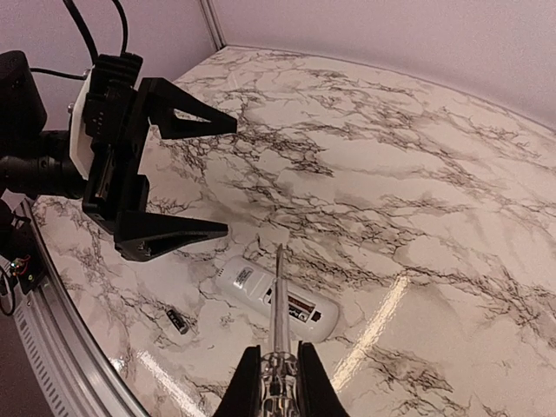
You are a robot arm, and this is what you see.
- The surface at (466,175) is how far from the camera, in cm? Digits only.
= 36.1
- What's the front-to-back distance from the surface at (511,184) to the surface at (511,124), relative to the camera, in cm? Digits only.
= 6.6
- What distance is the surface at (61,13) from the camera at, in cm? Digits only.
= 46.8
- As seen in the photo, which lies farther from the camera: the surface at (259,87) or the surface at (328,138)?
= surface at (259,87)
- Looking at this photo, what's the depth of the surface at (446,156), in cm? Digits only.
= 38.8
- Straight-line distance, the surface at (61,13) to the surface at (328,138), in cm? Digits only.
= 66.4
